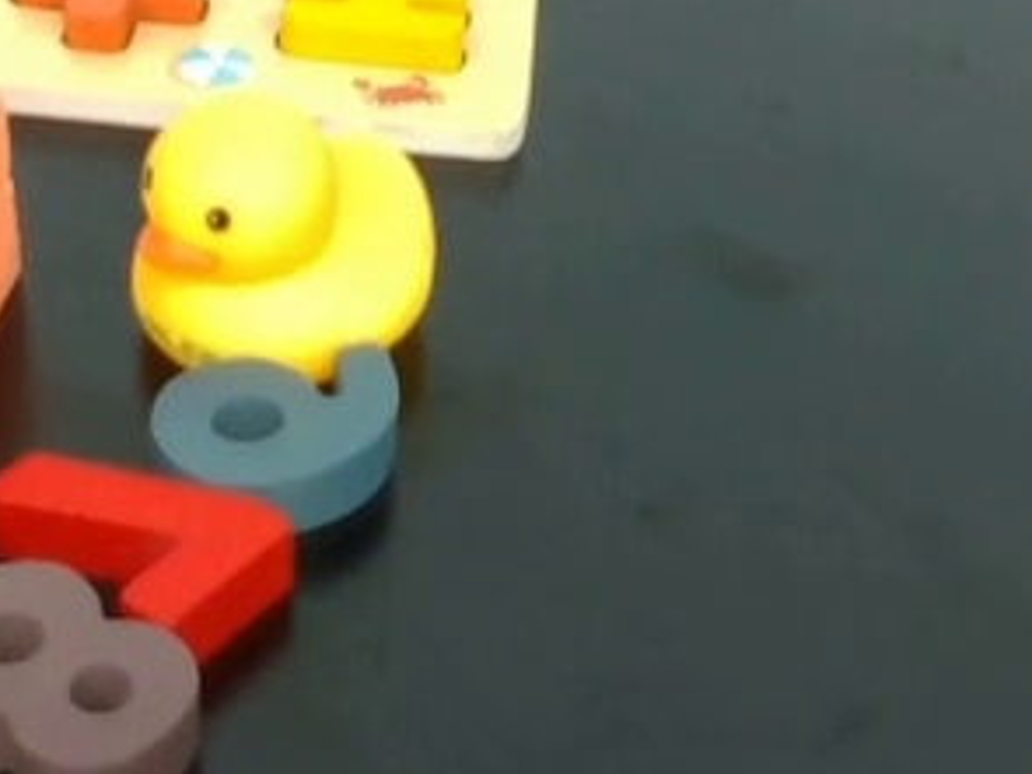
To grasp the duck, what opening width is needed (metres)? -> 0.040
